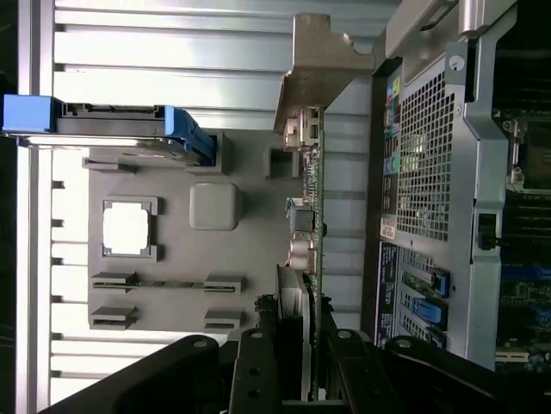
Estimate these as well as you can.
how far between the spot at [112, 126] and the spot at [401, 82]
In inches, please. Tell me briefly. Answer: That's roughly 9.3 inches.
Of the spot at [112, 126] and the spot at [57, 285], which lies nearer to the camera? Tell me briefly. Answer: That's the spot at [112, 126].
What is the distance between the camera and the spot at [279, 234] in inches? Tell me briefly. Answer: It's about 13.7 inches away.
